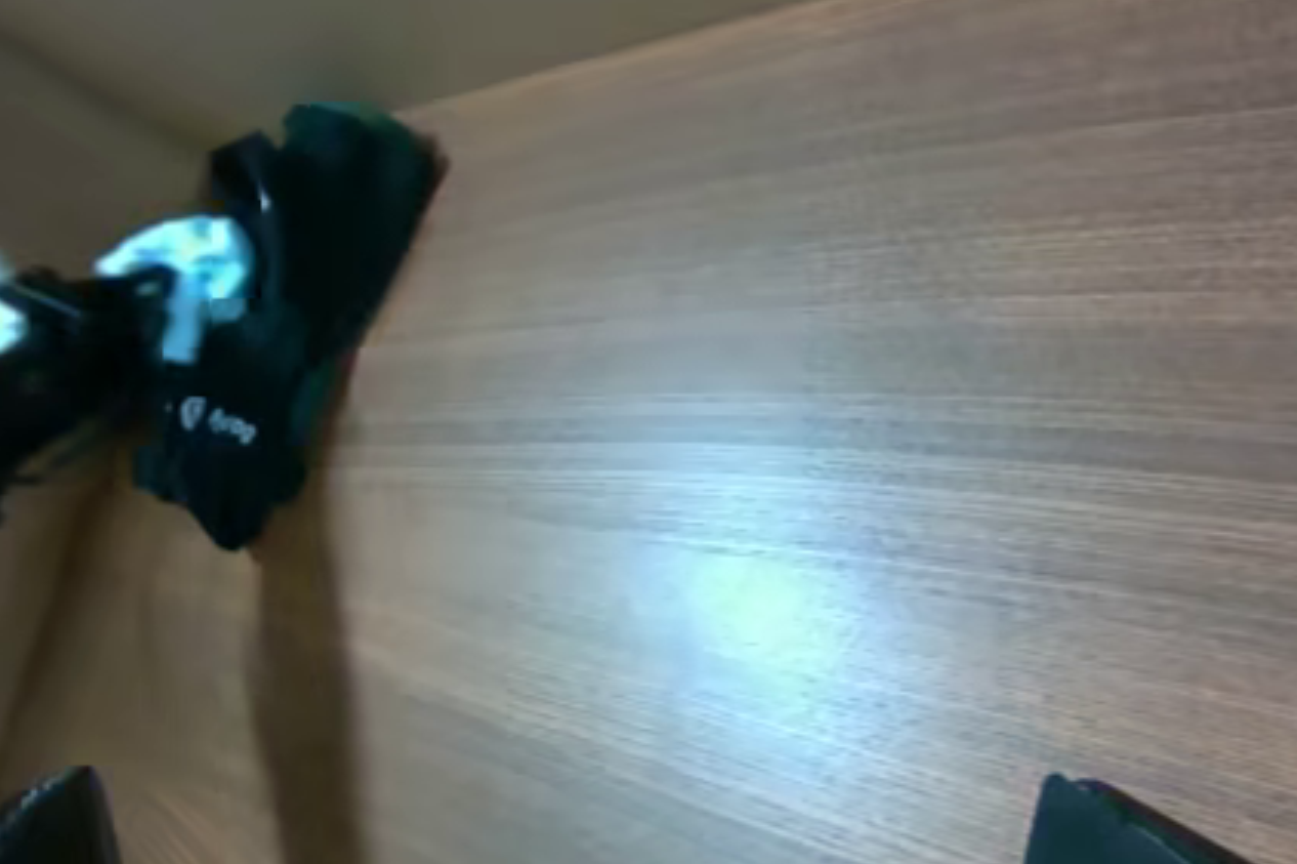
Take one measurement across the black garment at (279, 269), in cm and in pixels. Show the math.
Real span ≈ 28.5 cm
Edges: (175, 502), (352, 110)
Apparent span = √((352 − 175)² + (502 − 110)²) = 430 px
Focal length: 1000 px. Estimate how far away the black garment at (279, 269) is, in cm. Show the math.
Distance = focal length × real span ÷ apparent span = 1000 × 28.5 ÷ 430 = 66.3 cm
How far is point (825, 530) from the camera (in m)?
0.398
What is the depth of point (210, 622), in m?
0.671
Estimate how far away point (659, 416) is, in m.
0.473
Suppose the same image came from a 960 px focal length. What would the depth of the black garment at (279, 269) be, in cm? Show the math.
Distance = focal length × real span ÷ apparent span = 960 × 28.5 ÷ 430 = 63.6 cm
